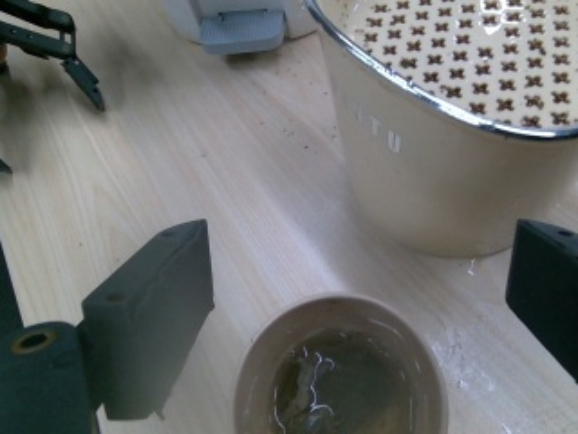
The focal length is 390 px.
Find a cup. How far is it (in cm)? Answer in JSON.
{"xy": [329, 395], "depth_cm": 17.3}
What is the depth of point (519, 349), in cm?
21.1
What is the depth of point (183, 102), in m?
0.323
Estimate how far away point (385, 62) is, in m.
0.177
